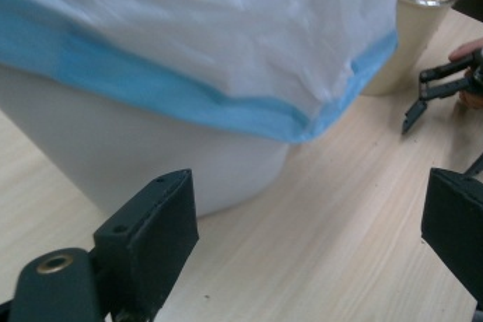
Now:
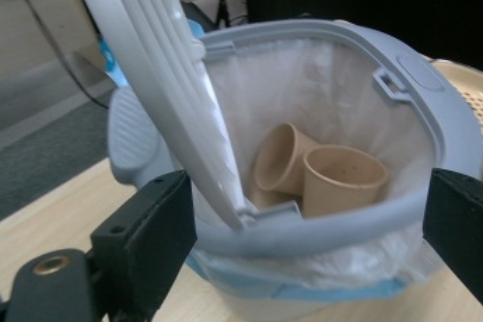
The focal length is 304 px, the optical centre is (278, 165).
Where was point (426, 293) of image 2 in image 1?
[357, 189]
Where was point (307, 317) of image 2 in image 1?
[212, 219]
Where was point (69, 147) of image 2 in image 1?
out of view
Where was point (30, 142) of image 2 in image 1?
out of view
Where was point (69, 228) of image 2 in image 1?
out of view
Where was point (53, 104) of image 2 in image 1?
out of view
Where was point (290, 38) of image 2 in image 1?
out of view
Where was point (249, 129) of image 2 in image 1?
out of view
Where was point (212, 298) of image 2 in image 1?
[86, 203]
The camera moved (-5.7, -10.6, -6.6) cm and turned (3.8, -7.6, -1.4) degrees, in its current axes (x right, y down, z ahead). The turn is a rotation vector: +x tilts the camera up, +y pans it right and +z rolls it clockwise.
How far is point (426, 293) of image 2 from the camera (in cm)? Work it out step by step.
Same point in image 1: (357, 189)
Lens distortion: small
With the camera's turn undone = (357, 189) rotated by (-3.8, 7.6, 1.4) degrees = (402, 214)
Disparity in y = 214 - 293 = -79 px
Pixels from centre = 214 - 165 = 49 px
Depth = (focal length * move down - pixels from centre * move ahead) / disparity = (304 * (-10.6) - 49 * (-6.6)) / (-79) = (-3222.4 - (-323.4)) / (-79) = -2899 / (-79) = 36.7 cm
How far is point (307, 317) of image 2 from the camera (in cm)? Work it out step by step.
Same point in image 1: (212, 219)
Lens distortion: small
With the camera's turn undone = (212, 219) rotated by (-3.8, 7.6, 1.4) degrees = (251, 238)
Disparity in y = 238 - 317 = -79 px
Pixels from centre = 238 - 165 = 73 px
Depth = (focal length * move down - pixels from centre * move ahead) / disparity = (304 * (-10.6) - 73 * (-6.6)) / (-79) = (-3222.4 - (-481.8)) / (-79) = -2740.6 / (-79) = 34.7 cm
